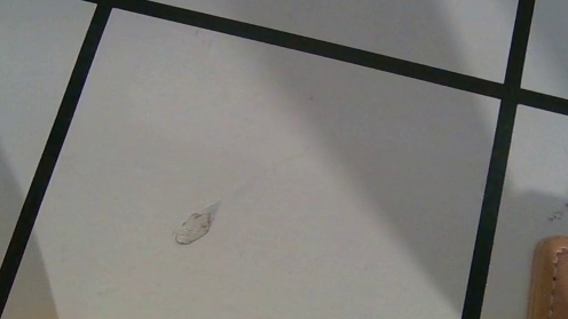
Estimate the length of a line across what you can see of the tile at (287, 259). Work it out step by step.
Physical size ≈ 9.5 cm
Edges: (40, 213), (462, 293)
Size in the image = √((462 − 40)² + (293 − 213)²) = 430 px
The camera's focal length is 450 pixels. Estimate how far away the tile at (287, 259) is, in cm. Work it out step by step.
Distance = focal length × physical size ÷ size in the image = 450 × 9.5 ÷ 430 = 9.9 cm
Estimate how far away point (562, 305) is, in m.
0.096
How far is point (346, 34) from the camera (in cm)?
10.9
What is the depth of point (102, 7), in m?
0.111
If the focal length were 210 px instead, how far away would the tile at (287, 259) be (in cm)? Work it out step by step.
Distance = focal length × physical size ÷ size in the image = 210 × 9.5 ÷ 430 = 4.6 cm
